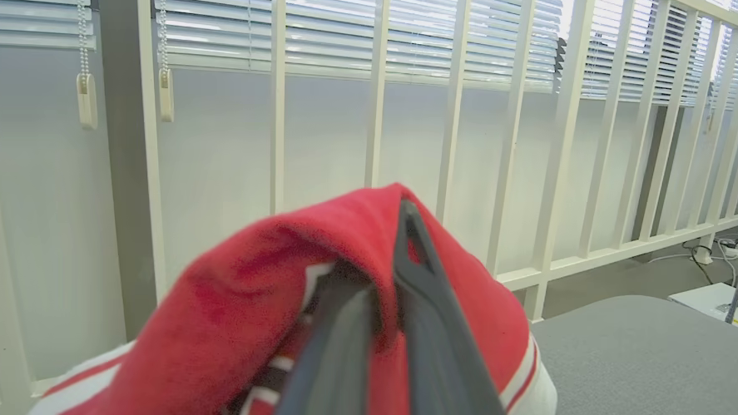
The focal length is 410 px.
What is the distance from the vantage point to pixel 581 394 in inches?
15.93

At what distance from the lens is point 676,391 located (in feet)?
1.345

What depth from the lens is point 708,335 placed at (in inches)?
19.38

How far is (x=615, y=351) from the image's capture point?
463 mm
